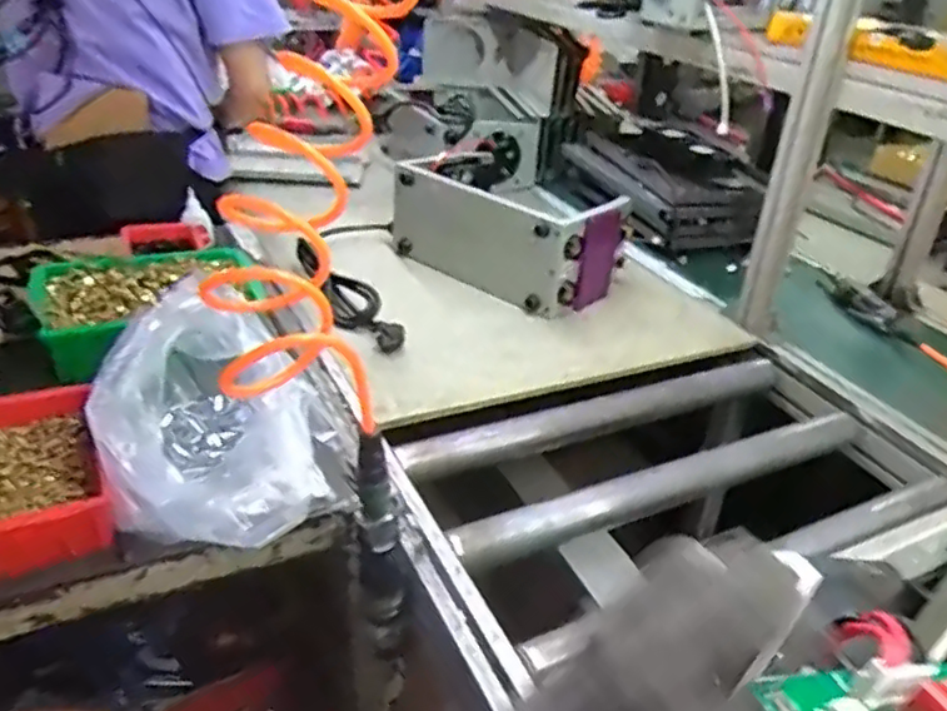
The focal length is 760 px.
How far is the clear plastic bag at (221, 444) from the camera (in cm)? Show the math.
Edges: (194, 274), (194, 542)
Real size: about 25.6 cm
Size in pixels = 542 - 274 = 268 px
Distance from the camera = focal length * real size / size in pixels = 760 * 25.6 / 268 = 72.6 cm
